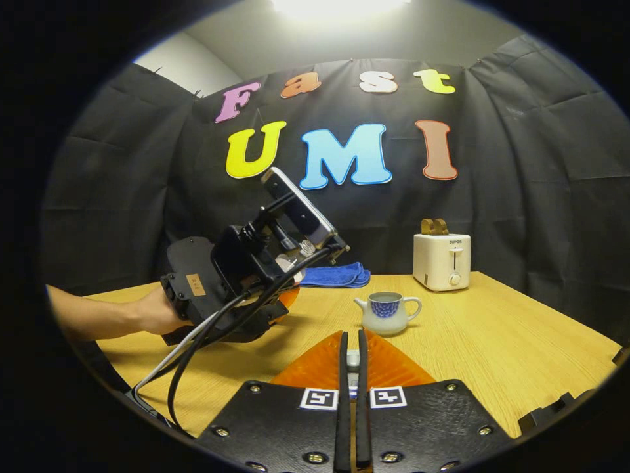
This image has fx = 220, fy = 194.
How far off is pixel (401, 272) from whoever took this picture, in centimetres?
70.8 centimetres
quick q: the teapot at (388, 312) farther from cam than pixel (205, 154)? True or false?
false
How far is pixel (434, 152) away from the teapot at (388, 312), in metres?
0.732 metres
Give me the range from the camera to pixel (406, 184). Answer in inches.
27.5 inches
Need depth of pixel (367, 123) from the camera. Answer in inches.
29.3 inches
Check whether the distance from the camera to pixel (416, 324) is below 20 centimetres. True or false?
false
